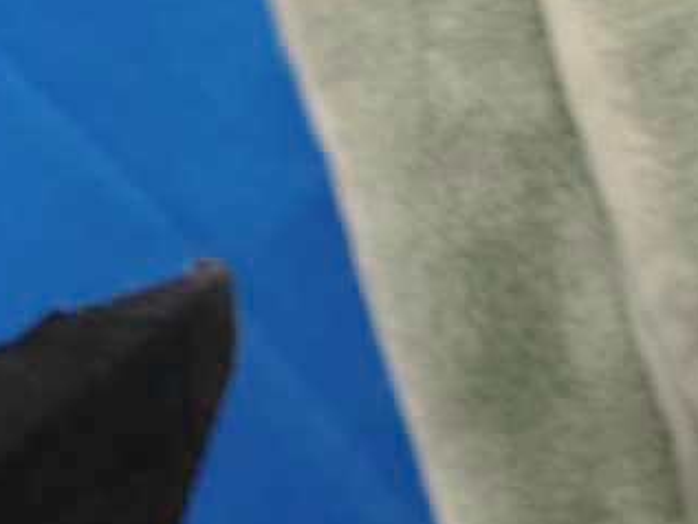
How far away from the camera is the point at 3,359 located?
121 millimetres

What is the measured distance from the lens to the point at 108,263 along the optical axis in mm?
221

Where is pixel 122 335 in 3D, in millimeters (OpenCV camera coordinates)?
(-21, 7, 129)

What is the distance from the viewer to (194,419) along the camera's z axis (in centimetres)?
15.1

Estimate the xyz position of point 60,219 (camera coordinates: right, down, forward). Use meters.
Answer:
(-0.045, -0.007, 0.223)

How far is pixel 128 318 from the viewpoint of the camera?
136 millimetres

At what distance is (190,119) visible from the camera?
0.21 m

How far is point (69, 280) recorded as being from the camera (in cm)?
22.6

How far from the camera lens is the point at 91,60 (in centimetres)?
21.2

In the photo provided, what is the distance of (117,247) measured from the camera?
8.66 inches

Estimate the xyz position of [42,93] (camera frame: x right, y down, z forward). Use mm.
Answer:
(-47, -26, 219)

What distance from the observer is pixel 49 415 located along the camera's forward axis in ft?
0.35
